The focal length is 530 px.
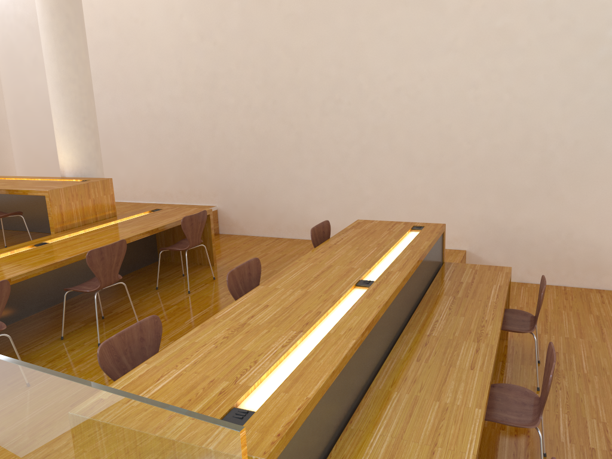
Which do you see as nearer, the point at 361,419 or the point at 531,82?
the point at 361,419

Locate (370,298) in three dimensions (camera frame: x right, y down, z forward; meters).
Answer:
(0.34, 0.36, 2.77)

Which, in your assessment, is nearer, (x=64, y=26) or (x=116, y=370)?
(x=116, y=370)

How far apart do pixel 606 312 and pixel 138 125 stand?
19.3 ft

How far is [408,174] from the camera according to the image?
583 cm

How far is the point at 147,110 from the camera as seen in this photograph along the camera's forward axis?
277 inches

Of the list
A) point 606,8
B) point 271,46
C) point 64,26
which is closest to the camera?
point 606,8

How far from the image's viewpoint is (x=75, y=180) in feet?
17.1

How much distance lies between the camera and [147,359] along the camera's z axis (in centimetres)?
219

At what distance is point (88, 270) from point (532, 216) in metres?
4.39

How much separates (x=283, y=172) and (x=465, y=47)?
2461 millimetres

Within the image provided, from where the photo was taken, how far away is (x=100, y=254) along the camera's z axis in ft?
12.2

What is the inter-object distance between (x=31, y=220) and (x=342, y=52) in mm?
3851

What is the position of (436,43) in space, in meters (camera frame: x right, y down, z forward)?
(1.33, -1.90, 5.41)

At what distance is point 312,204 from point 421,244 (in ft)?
8.97

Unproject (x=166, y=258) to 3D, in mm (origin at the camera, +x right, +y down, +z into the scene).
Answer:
(-1526, 317, 5794)

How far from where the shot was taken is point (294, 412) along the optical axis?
5.79 ft

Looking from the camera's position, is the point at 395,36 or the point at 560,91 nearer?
the point at 560,91

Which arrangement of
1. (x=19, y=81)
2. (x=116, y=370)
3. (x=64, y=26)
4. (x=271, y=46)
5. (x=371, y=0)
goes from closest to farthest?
(x=116, y=370) < (x=64, y=26) < (x=371, y=0) < (x=271, y=46) < (x=19, y=81)

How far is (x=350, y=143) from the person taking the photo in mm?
6009

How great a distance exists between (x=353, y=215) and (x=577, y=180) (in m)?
2.35

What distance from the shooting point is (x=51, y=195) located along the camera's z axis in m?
4.58

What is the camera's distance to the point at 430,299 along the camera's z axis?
3.57 meters
